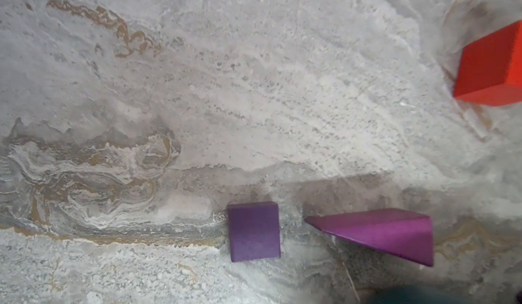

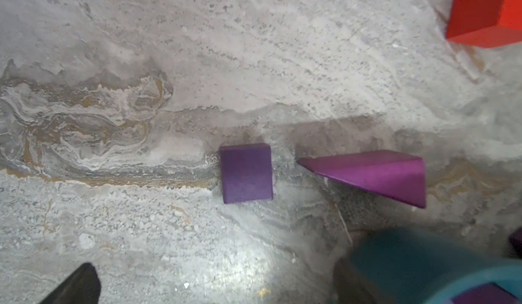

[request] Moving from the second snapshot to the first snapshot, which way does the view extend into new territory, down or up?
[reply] up
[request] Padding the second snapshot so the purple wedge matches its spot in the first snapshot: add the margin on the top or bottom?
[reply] top
